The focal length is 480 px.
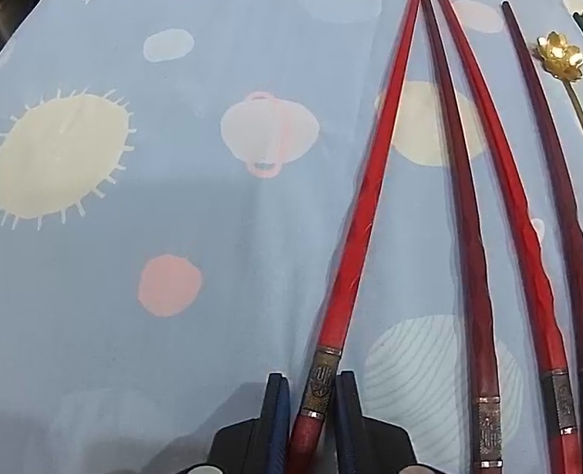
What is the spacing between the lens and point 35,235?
5.76 inches

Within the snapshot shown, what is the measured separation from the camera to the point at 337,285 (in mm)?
136

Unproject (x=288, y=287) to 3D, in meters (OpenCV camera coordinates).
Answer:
(-0.001, 0.015, 0.137)

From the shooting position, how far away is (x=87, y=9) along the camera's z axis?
216mm

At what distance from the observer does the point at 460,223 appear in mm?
148

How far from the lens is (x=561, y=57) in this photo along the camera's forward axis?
0.621 ft

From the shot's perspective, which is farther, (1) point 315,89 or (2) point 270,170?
(1) point 315,89

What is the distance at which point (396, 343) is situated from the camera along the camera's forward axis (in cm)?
12.9

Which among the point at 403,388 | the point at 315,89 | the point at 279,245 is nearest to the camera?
the point at 403,388

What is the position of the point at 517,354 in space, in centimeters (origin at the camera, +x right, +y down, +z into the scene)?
(6.7, 3.4, 12.7)

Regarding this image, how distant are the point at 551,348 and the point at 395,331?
0.160ft

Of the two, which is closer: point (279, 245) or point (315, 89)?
point (279, 245)

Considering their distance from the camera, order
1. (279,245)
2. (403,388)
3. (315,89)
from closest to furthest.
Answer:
1. (403,388)
2. (279,245)
3. (315,89)

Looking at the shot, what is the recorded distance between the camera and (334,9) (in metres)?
0.209

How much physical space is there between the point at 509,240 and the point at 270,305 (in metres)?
0.081

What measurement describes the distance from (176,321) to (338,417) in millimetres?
55

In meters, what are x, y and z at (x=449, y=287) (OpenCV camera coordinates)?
(0.048, 0.015, 0.137)

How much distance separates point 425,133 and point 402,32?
64 mm

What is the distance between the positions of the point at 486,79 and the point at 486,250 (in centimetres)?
8.8

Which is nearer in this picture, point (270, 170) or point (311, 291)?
point (311, 291)

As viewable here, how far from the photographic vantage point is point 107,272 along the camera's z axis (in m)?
0.139

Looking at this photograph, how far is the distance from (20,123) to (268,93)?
0.349 ft

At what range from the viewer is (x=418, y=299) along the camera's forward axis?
0.444ft
